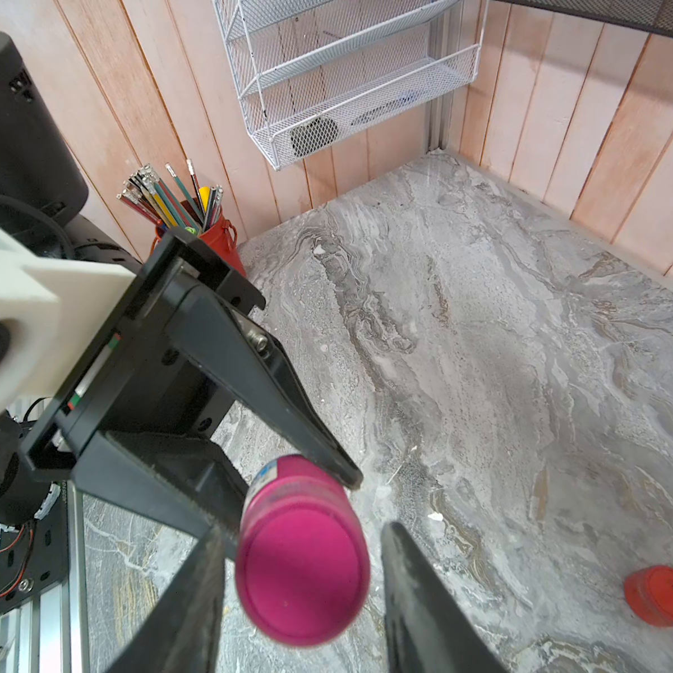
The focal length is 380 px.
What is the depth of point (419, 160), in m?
0.700
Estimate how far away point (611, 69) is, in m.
0.439
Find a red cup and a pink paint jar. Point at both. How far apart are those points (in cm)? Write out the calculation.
Red cup: at (663, 597), depth ≈ 26.1 cm
Pink paint jar: at (304, 557), depth ≈ 8.8 cm
Difference across the image ≈ 27.7 cm
Depth difference = 26.1 - 8.8 = 17.3 cm
Total distance = √(difference across the image² + depth difference²) = √(27.7² + 17.3²) = 32.7 cm
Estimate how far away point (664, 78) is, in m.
0.400
